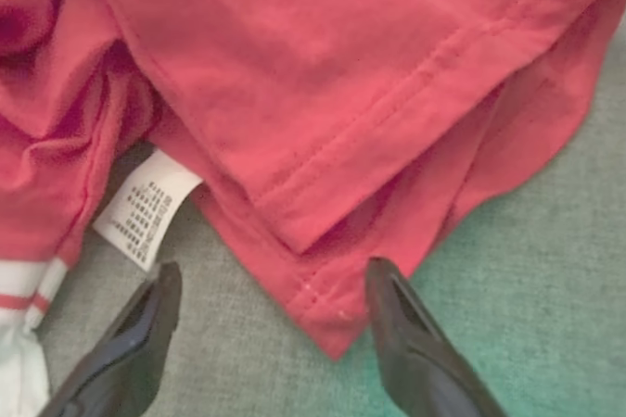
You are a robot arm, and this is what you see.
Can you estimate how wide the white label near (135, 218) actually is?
3.2 cm.
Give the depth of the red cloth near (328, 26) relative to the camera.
11.8 cm.
